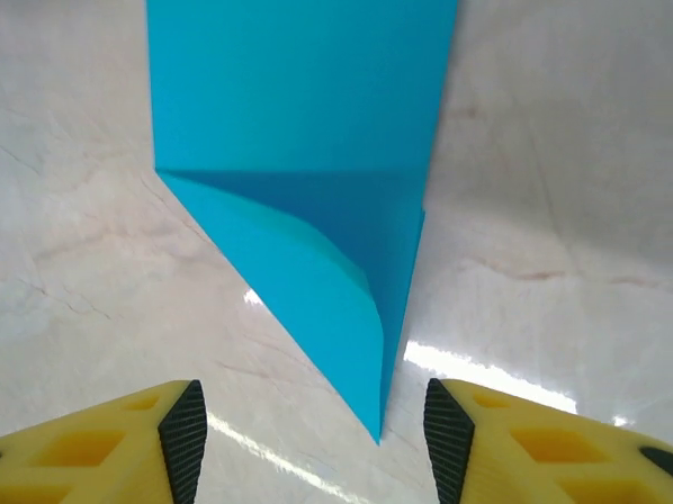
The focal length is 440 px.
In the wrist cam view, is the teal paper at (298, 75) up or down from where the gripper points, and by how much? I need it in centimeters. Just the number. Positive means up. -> 5.4
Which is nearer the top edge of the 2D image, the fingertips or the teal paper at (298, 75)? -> the teal paper at (298, 75)
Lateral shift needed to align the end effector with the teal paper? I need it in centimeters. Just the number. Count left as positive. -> 0.5
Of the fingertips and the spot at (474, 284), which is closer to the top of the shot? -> the spot at (474, 284)
